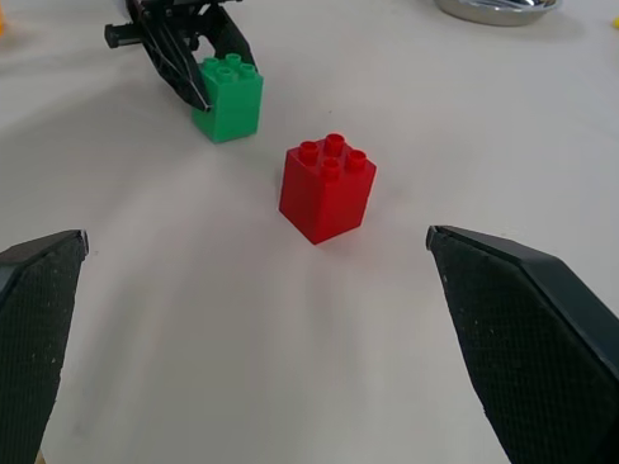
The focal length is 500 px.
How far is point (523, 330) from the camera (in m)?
0.072
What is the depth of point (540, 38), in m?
0.472
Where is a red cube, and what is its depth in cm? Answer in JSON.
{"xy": [327, 174], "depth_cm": 22.5}
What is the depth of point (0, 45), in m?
0.407
